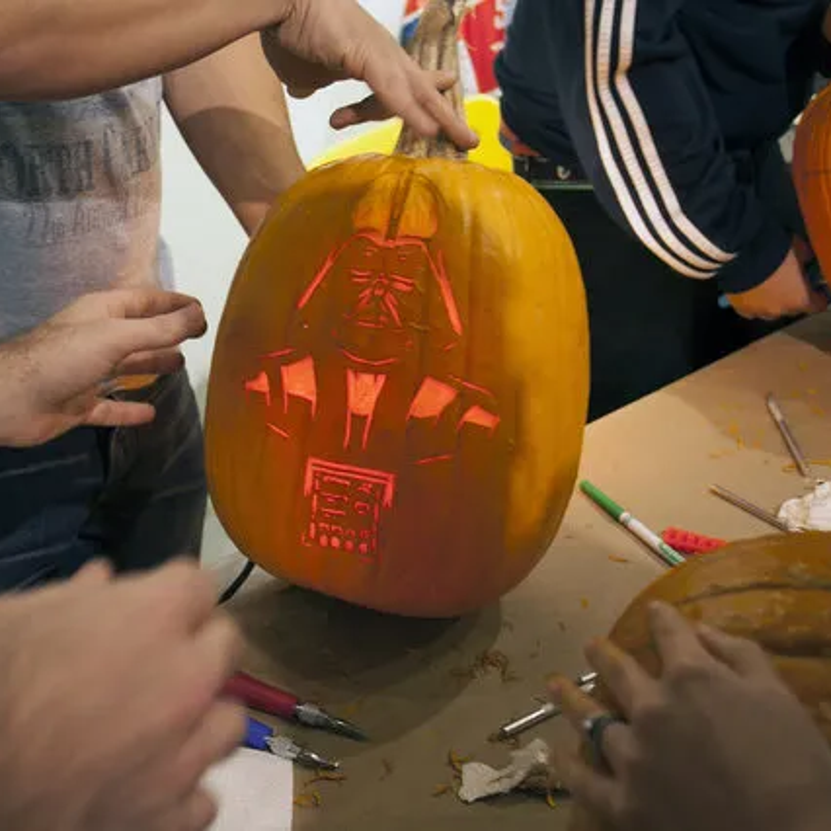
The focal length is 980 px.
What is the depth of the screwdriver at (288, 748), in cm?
76.2
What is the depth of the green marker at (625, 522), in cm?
104.2
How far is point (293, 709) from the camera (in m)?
0.80
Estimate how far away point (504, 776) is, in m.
0.73
